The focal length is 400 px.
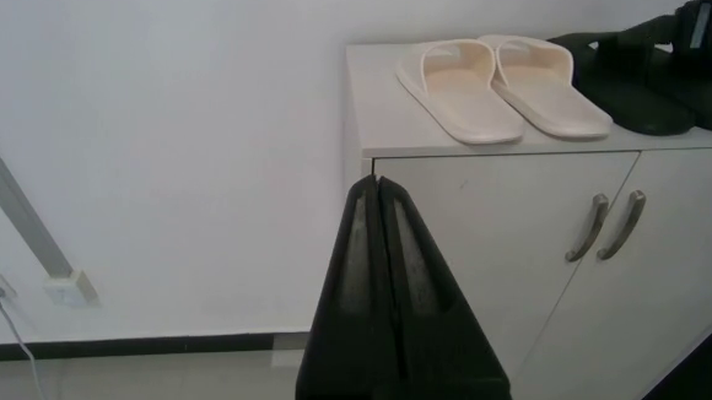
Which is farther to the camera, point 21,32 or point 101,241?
point 101,241

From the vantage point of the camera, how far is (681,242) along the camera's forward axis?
0.412 m

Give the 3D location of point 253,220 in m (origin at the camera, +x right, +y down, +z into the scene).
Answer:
(-0.168, 0.033, 0.650)

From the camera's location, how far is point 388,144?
30.6 cm

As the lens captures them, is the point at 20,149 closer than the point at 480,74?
No

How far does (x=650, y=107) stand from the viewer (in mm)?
348

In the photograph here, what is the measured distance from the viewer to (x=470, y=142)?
0.992 ft

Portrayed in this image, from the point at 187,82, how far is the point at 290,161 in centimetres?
17.3

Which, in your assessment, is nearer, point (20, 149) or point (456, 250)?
point (456, 250)

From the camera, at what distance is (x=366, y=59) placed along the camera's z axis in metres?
0.455

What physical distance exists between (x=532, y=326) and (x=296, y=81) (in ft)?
1.397

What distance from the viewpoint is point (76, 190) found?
585mm

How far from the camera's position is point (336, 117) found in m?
0.557

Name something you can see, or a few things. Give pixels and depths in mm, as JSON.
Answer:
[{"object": "cabinet", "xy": [495, 216], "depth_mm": 359}]

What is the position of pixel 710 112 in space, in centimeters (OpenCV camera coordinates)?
(29.5, -7.3, 34.1)

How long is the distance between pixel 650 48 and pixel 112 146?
0.645 m

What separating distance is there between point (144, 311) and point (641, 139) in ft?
2.669

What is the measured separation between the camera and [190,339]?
2.665ft
